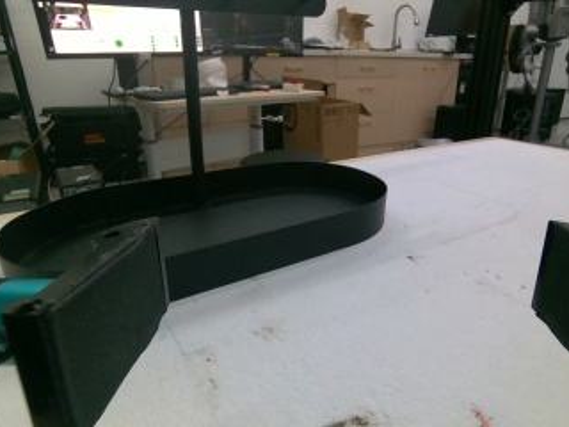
Work out whether the point at <66, 143> or the black oval tray at <201, 221> is the more distant one.
Answer: The point at <66, 143>
Determine whether the point at <557, 22> is positioned at a distance of less than 4m from the camera. (yes/no)
Answer: Yes
The point at <98, 41> is how far from the camera?
Answer: About 1.49m
I'm wondering how far the point at <98, 41> is from the point at <548, 173>.
Answer: About 1.57m
From where this photo was taken, how far away is the point at <205, 292>?
Answer: About 0.25m
which one is more distant the point at <548, 173> or the point at <418, 61>
Answer: The point at <418, 61>
